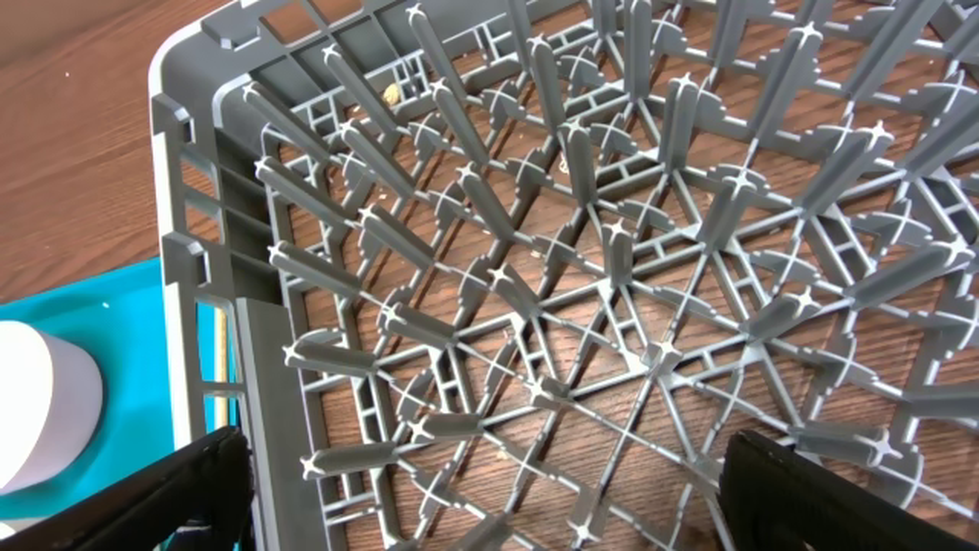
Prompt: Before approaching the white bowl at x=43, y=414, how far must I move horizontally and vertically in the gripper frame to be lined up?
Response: left 28.1 cm / down 13.9 cm

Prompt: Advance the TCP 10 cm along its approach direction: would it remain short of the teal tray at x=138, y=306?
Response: yep

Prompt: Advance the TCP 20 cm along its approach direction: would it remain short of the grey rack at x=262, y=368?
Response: nope

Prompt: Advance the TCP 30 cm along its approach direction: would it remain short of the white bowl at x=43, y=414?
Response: nope

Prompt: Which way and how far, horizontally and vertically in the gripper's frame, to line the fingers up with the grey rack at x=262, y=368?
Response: left 12.8 cm / down 9.5 cm

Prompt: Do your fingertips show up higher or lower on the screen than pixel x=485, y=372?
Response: lower

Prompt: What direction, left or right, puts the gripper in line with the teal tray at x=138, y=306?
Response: left

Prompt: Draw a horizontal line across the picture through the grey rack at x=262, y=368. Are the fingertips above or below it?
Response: below

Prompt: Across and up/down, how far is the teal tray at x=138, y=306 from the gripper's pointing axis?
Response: left 27.1 cm / down 11.1 cm

